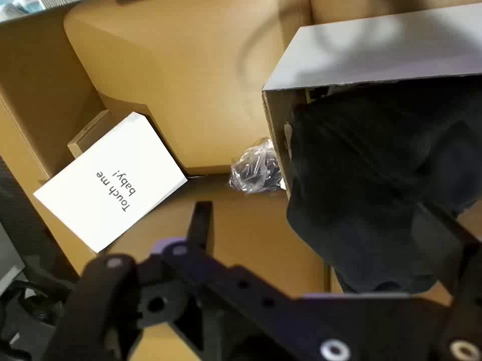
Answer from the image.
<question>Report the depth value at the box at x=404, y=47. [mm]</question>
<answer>Estimated at 559 mm.</answer>
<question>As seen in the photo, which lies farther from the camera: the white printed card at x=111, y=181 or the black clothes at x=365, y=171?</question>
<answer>The white printed card is farther.</answer>
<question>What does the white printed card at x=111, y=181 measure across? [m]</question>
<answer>roughly 0.312 m</answer>
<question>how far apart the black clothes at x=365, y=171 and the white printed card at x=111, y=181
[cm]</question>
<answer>Straight line: 62.4 cm.</answer>
